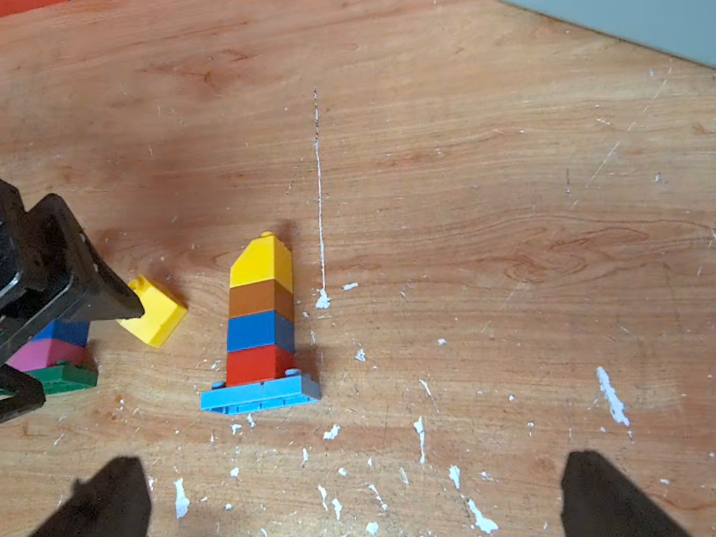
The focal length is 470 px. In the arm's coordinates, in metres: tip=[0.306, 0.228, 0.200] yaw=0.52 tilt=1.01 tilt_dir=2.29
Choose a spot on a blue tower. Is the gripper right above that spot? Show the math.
Blue tower: pixel (260, 324)
Going straight down, the gripper lands at: (458, 489)
Offset right in the image: about -0.110 m
Offset up in the image: about 0.082 m
Image right, in the arm's axes = (cos(yaw), sin(yaw)) = (cos(0.52), sin(0.52)) = (0.868, 0.497)
Image up, in the arm's axes = (-sin(yaw), cos(yaw)) = (-0.497, 0.868)
Move = offset right * image right + offset up * image up = -0.110 * (0.868, 0.497) + 0.082 * (-0.497, 0.868) = (-0.136, 0.017) m
New position = tip + move = (0.306, 0.228) + (-0.136, 0.017) = (0.170, 0.245) m
Length of the move = sqrt((-0.136)^2 + 0.017^2) = 0.137 m
Lined up (within 0.02 m)? 0.137 >= 0.02, so no
